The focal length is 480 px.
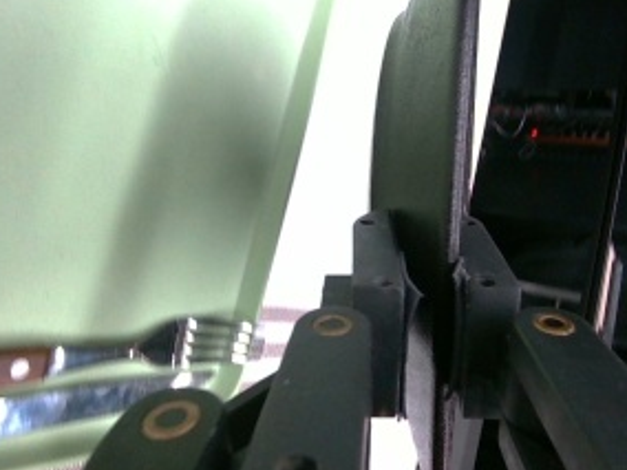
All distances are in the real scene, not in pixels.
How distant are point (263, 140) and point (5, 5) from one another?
127 mm

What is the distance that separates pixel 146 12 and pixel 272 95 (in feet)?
0.262

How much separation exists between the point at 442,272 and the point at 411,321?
0.015 m

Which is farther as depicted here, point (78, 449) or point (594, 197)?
point (594, 197)

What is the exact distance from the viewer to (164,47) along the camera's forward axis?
215 millimetres

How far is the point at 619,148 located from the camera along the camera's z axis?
1.068m

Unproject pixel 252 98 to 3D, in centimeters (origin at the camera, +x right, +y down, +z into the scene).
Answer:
(-3.1, -7.3, 25.8)

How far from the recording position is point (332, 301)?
0.088 meters

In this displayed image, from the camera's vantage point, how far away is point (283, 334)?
312mm

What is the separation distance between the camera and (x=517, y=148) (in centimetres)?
189.6

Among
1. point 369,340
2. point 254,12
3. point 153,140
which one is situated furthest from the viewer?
point 254,12

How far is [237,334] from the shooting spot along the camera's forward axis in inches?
10.59

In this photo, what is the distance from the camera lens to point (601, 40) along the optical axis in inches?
55.65

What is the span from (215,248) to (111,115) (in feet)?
0.267

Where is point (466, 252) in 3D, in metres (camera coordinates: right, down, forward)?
(0.029, 0.003, 0.087)

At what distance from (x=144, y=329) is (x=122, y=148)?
0.266ft

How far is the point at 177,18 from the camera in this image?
8.58 inches

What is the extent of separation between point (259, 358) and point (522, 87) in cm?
165.5

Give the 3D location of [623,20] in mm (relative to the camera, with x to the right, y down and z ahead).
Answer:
(960, -666, 1356)

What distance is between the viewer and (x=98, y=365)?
8.38 inches

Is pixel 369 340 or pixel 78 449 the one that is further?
pixel 78 449

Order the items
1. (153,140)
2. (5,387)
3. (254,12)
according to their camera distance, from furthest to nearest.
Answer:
(254,12)
(153,140)
(5,387)

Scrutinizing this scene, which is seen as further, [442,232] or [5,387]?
[5,387]
